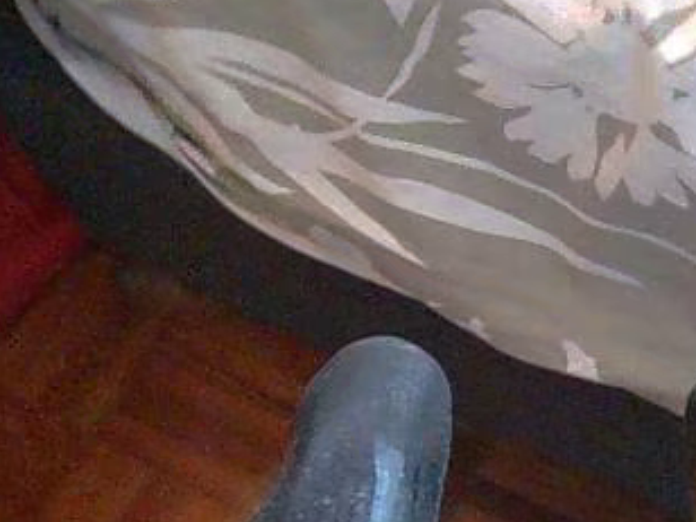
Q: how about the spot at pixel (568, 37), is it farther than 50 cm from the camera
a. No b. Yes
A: a. No
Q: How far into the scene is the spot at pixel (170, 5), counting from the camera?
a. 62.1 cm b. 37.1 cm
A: b. 37.1 cm
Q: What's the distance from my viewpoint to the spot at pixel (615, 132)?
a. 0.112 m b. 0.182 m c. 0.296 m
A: c. 0.296 m
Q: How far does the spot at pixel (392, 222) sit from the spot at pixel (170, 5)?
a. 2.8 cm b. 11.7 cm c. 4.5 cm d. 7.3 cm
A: b. 11.7 cm
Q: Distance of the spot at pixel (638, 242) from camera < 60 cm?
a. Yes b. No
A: a. Yes
